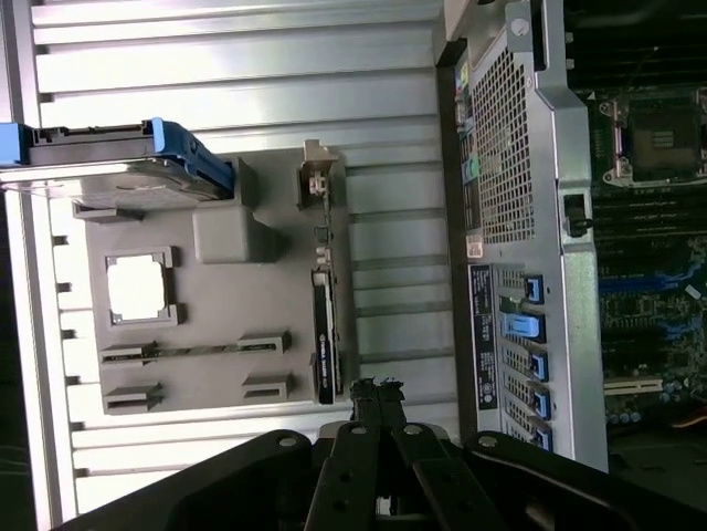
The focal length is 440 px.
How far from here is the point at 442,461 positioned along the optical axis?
0.299 ft

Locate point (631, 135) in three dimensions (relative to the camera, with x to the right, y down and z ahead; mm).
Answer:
(226, -110, 349)

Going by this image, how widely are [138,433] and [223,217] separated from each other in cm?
25.7

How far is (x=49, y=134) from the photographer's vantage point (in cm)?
21.1

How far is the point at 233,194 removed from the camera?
32.7cm

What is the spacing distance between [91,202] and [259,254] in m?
0.13

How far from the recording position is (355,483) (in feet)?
0.27

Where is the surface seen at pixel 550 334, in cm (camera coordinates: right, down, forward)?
(10.0, 3.2, 21.9)

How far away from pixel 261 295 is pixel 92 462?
21.0 cm

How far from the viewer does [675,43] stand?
0.35 metres

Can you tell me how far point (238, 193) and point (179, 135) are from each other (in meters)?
0.11

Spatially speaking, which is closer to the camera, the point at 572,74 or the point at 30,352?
the point at 572,74

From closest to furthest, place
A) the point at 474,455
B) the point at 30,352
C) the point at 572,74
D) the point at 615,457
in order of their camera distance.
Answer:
the point at 474,455, the point at 615,457, the point at 572,74, the point at 30,352

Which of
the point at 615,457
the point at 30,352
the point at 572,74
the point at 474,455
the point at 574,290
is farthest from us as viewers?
the point at 30,352

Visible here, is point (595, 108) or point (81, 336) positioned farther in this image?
point (81, 336)

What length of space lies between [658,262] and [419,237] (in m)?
0.20

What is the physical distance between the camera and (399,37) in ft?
1.19

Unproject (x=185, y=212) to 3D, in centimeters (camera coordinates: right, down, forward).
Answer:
(-13.9, -4.8, 35.9)

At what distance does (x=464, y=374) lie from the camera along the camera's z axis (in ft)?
1.17

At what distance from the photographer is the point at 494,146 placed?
27.8 cm

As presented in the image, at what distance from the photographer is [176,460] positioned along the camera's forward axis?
1.229 ft

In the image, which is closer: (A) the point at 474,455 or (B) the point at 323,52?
(A) the point at 474,455

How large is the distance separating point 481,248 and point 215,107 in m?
0.25
